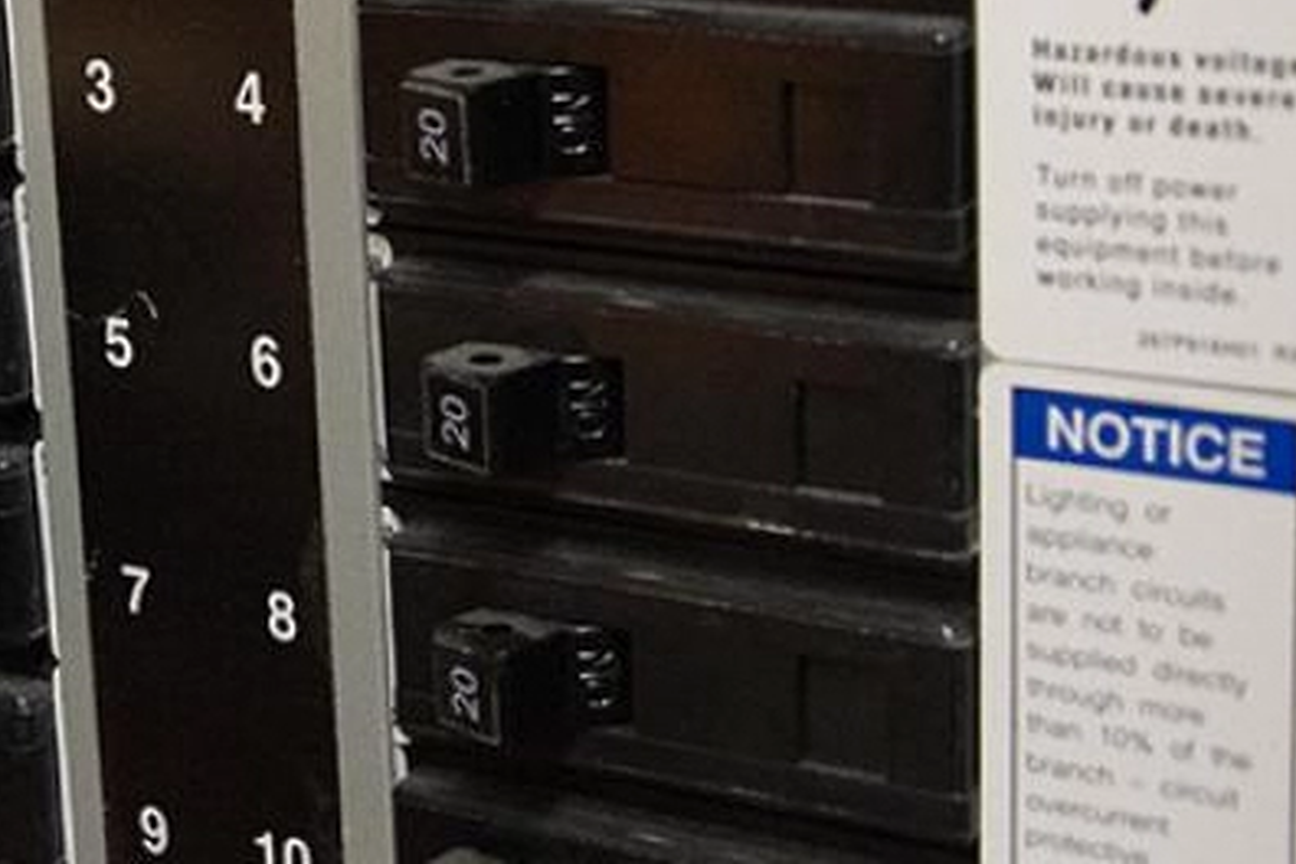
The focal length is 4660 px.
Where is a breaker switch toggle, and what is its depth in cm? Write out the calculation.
Position in the image: (518, 410)
Endpoints: (427, 407), (620, 414)
Apparent size = √((620 − 427)² + (414 − 407)²) = 193 px
Physical size ≈ 1.8 cm
Distance = focal length × physical size / apparent size = 4660 × 1.8 / 193 = 43.5 cm
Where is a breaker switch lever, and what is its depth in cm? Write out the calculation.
Position in the image: (505, 122)
Endpoints: (407, 122), (603, 122)
Apparent size = 603 − 407 = 196 px
Physical size ≈ 1.9 cm
Distance = focal length × physical size / apparent size = 4660 × 1.9 / 196 = 45.2 cm
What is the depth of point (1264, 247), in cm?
40.5
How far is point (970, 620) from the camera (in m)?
0.429
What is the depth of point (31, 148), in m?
0.480
